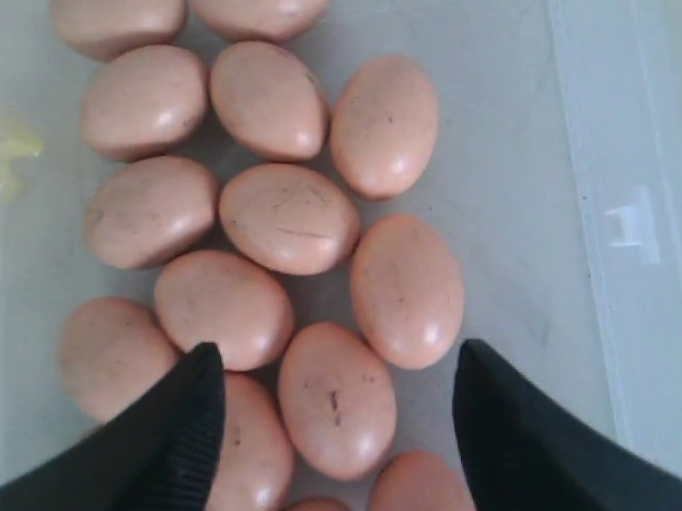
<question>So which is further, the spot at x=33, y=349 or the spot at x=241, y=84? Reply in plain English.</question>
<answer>Probably the spot at x=33, y=349.</answer>
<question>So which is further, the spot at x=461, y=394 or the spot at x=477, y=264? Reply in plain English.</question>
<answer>Probably the spot at x=477, y=264.</answer>
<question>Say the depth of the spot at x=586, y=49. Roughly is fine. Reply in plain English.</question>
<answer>The spot at x=586, y=49 sits about 24 centimetres away.</answer>
